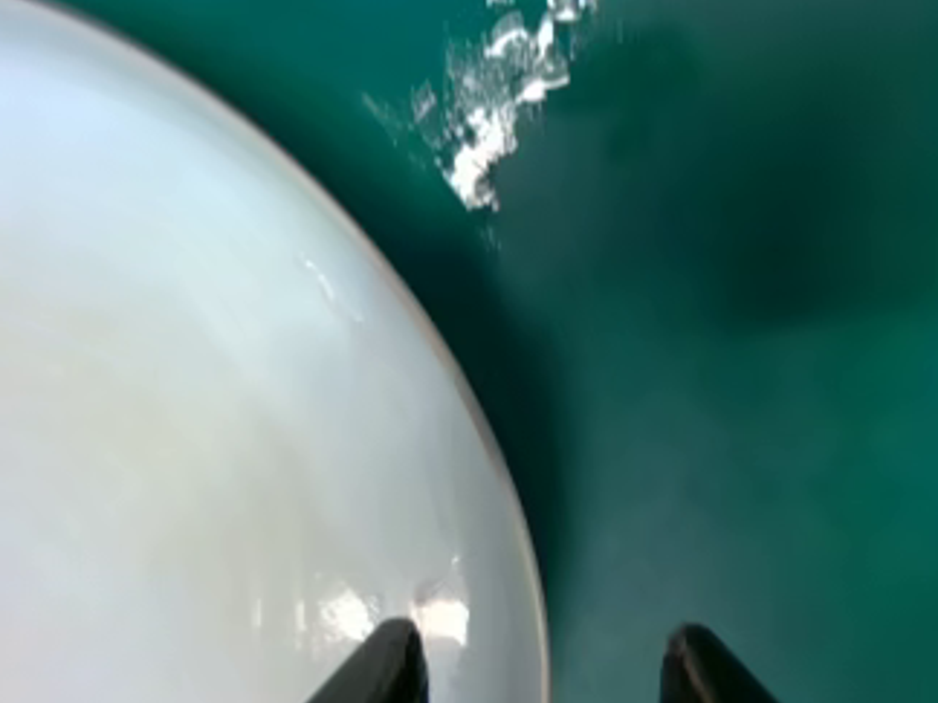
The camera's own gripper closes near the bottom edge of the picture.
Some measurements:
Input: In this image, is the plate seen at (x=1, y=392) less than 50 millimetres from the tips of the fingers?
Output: no
